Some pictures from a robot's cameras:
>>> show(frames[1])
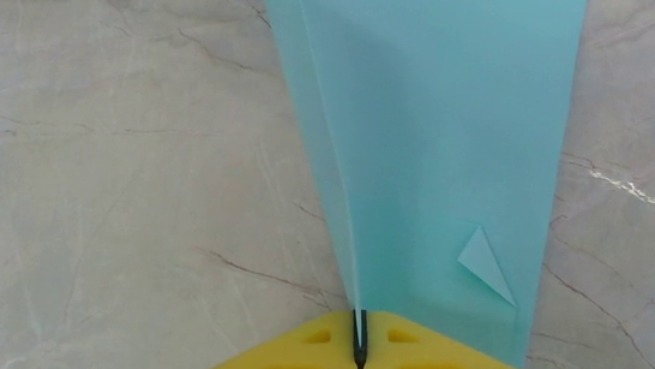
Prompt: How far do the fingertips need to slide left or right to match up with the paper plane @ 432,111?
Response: right by 0.02 metres

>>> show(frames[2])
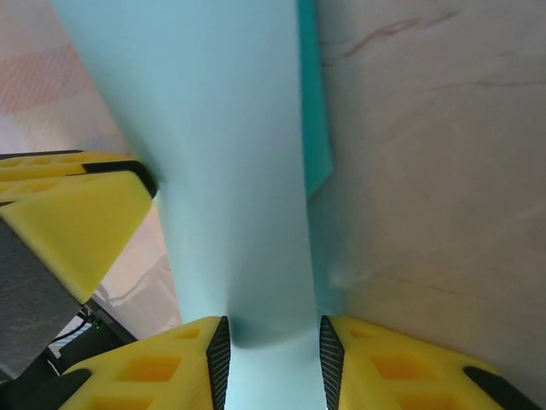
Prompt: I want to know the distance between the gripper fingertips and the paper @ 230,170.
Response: 0.05 metres

